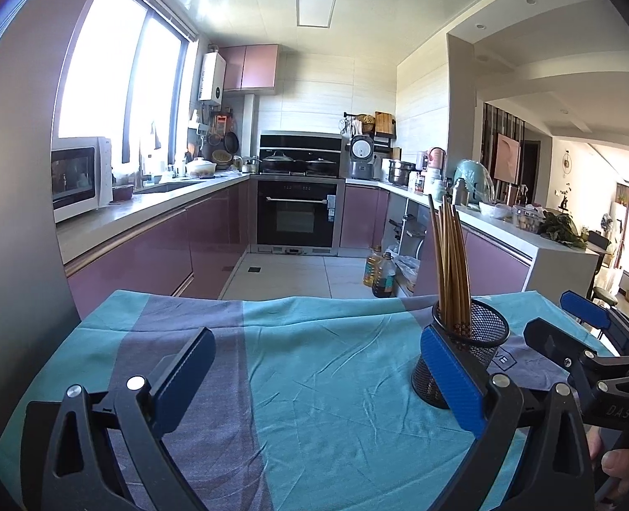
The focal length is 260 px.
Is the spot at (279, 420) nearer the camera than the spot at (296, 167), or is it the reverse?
spot at (279, 420)
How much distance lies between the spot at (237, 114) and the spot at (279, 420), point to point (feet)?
9.6
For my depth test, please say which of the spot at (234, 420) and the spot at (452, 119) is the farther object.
spot at (452, 119)
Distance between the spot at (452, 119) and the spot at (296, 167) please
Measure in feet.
4.9
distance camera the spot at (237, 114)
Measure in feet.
8.0
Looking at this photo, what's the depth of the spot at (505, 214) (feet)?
3.0
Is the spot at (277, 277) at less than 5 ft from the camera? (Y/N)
N
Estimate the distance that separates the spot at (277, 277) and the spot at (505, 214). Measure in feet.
5.5
